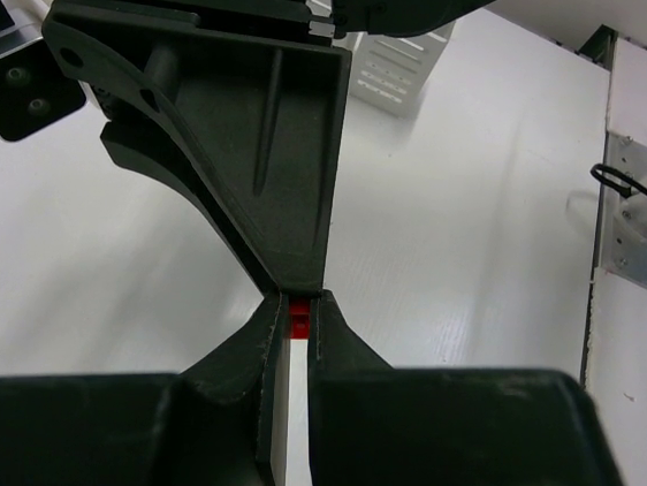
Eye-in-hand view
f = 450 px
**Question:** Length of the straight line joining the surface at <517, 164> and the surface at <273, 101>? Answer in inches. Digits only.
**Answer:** 16.8

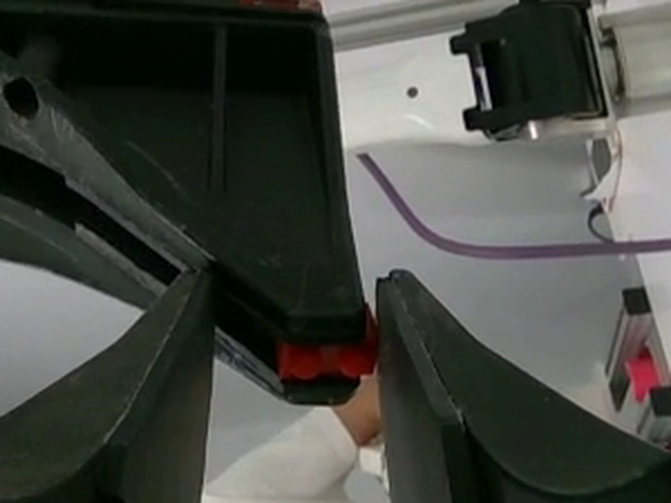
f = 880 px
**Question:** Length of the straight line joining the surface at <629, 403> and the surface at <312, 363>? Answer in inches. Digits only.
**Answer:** 40.9

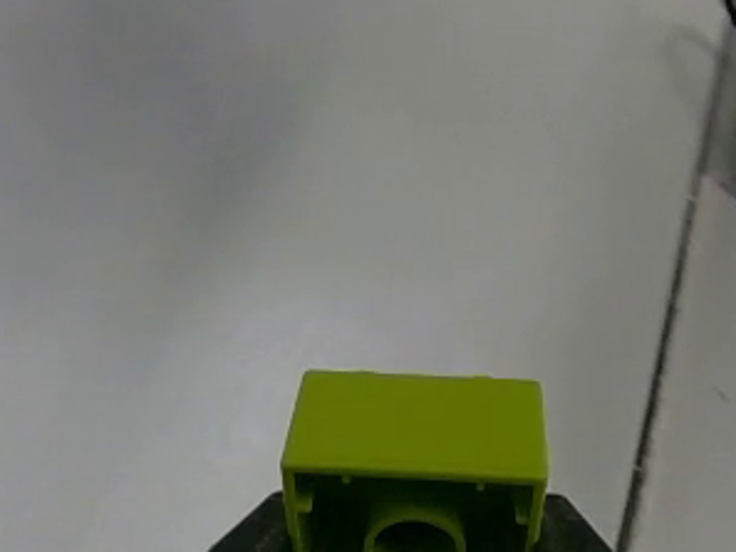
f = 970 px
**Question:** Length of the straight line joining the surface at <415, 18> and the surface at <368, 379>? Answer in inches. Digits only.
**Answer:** 13.7

